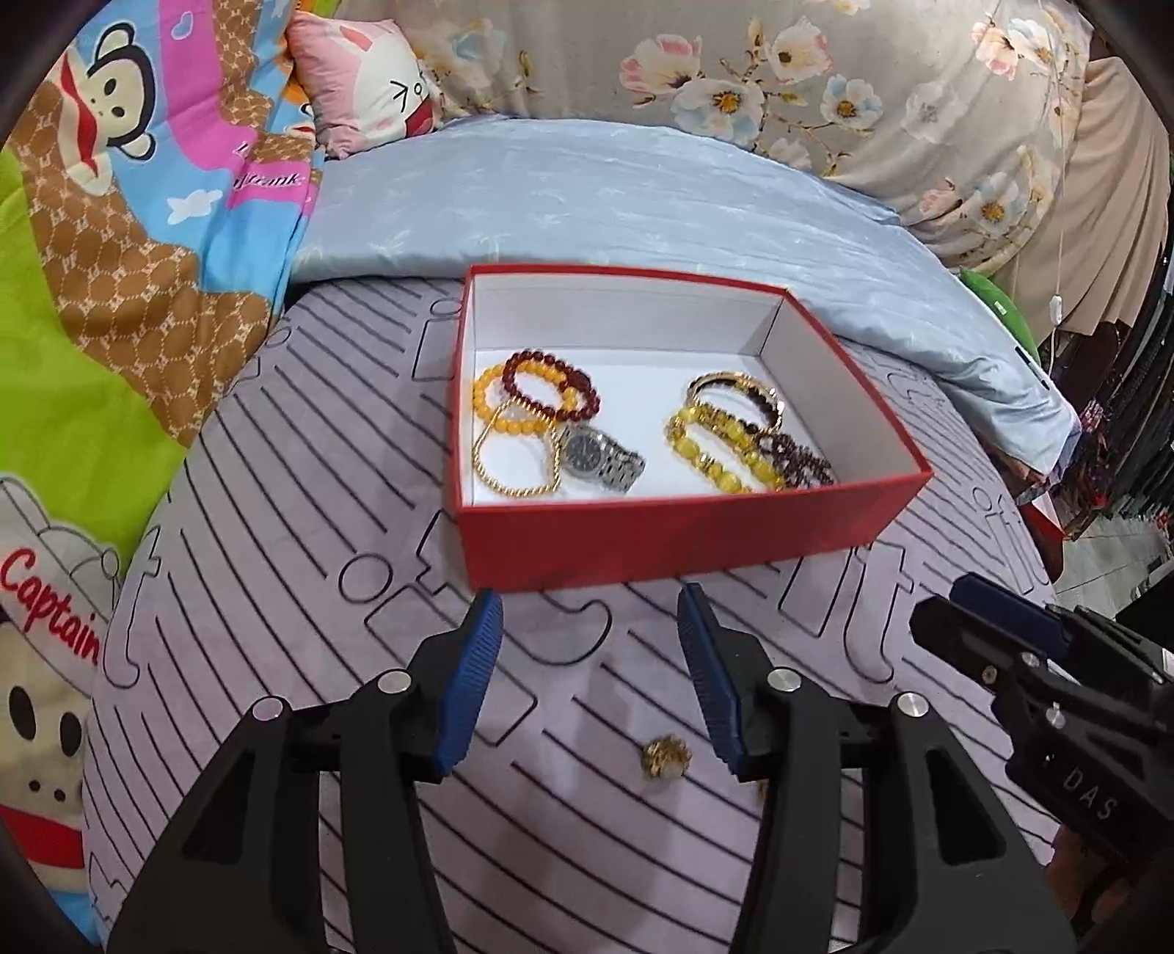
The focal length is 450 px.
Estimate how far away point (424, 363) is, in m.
0.278
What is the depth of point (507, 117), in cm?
79.4
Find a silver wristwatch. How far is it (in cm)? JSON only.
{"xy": [599, 457], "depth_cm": 22.6}
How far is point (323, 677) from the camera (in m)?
0.149
